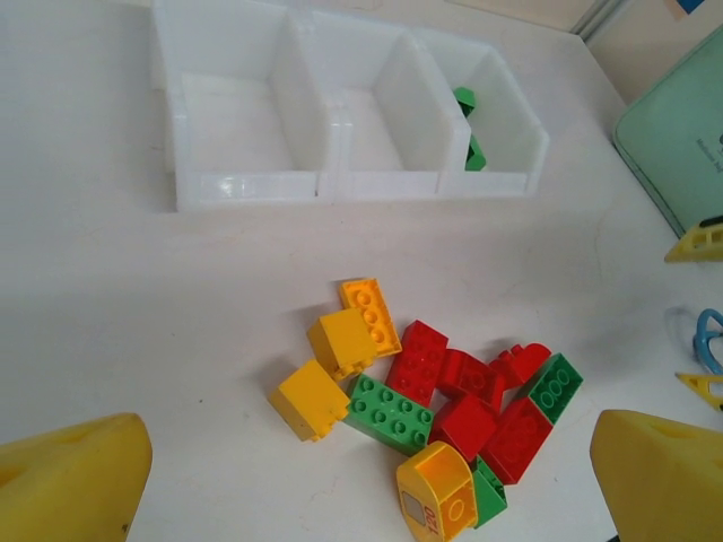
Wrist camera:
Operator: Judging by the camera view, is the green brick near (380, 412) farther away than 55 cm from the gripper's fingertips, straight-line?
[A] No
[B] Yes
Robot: [A] No
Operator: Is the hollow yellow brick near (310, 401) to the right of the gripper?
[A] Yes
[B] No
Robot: [B] No
